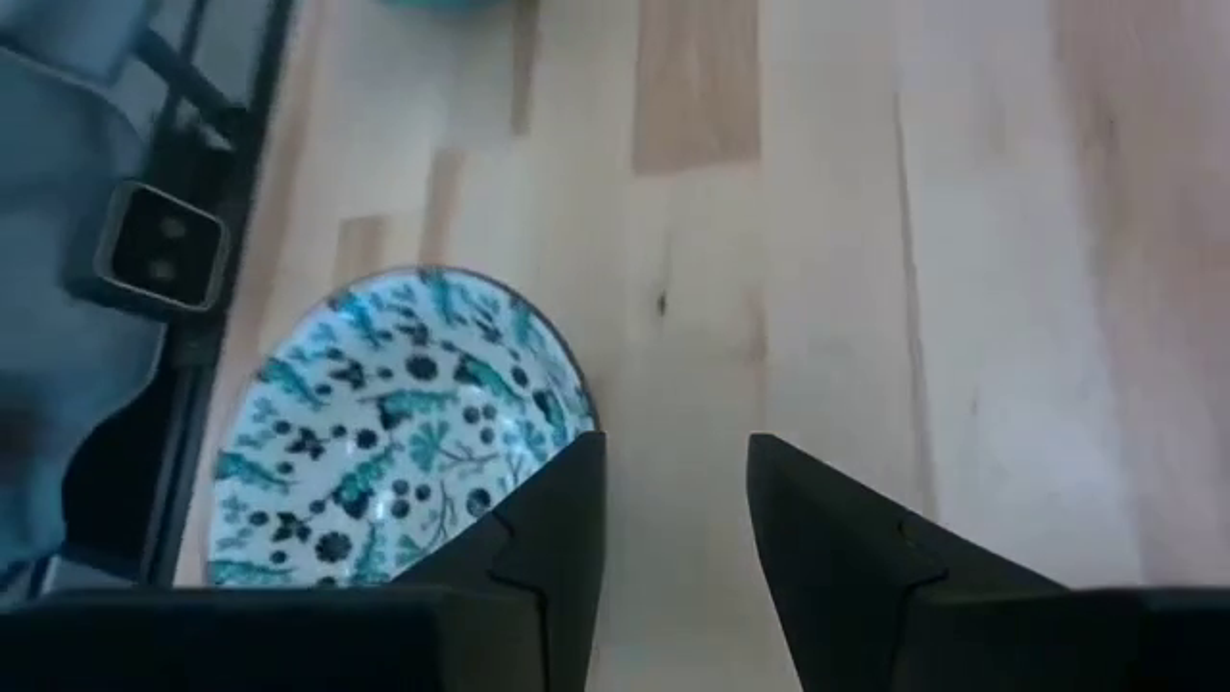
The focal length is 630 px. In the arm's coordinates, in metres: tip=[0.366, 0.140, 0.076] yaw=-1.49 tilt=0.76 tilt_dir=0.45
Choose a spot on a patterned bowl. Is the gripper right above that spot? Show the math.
Patterned bowl: pixel (416, 400)
Spot straight below the gripper: (745, 503)
Gap right in the picture ≈ -0.103 m
Gap up in the picture ≈ 0.034 m
Picture right, in the arm's axes = (cos(yaw), sin(yaw)) = (cos(-1.49), sin(-1.49)) = (0.081, -0.997)
Picture up, in the arm's axes = (-sin(yaw), cos(yaw)) = (0.997, 0.081)
Move = gap right × picture right + gap up × picture up = -0.103 × (0.081, -0.997) + 0.034 × (0.997, 0.081) = (0.026, 0.105) m
Target = tip + move = (0.366, 0.140) + (0.026, 0.105) = (0.392, 0.245) m
Length of the move = √(0.026² + 0.105²) = 0.108 m
Lined up (within 0.02 m)? 0.108 ≥ 0.02, so no
